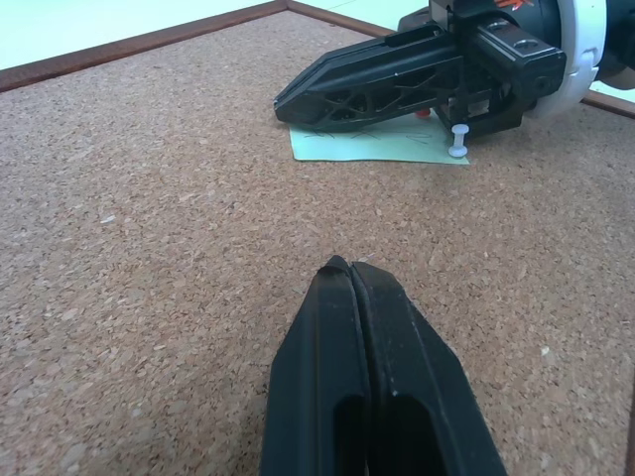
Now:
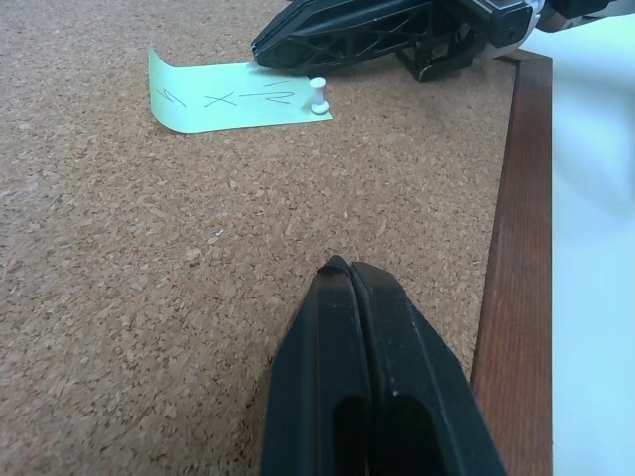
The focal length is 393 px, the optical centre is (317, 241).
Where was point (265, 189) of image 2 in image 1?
[409, 221]
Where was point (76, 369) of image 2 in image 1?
[250, 353]
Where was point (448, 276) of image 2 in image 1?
[595, 330]
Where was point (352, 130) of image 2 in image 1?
[488, 176]
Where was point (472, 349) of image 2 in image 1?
[628, 410]
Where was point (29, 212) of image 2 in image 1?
[208, 213]
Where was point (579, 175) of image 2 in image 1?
out of view
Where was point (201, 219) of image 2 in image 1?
[352, 239]
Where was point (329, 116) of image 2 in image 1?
[466, 161]
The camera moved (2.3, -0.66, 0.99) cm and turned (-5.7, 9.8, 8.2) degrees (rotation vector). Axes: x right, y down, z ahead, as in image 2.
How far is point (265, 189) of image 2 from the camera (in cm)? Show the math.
In image 1: (409, 221)
Lens distortion: small
With the camera's turn undone = (409, 221) rotated by (5.7, -9.8, -8.2) degrees = (334, 174)
Disparity in x = 334 - 265 = 69 px
Pixels from centre = 334 - 317 = 17 px
Depth = (focal length * move right - pixels from centre * move ahead) / disparity = (393 * 2.3 - 17 * 0.99) / 69 = (903.9 - 16.83) / 69 = 887.07 / 69 = 12.9 cm
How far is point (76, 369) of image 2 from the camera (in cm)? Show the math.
In image 1: (250, 353)
Lens distortion: small
With the camera's turn undone = (250, 353) rotated by (5.7, -9.8, -8.2) degrees = (195, 329)
Disparity in x = 195 - 76 = 119 px
Pixels from centre = 195 - 317 = -122 px
Depth = (focal length * move right - pixels from centre * move ahead) / disparity = (393 * 2.3 - (-122) * 0.99) / 119 = (903.9 - (-120.78)) / 119 = 1024.68 / 119 = 8.6 cm
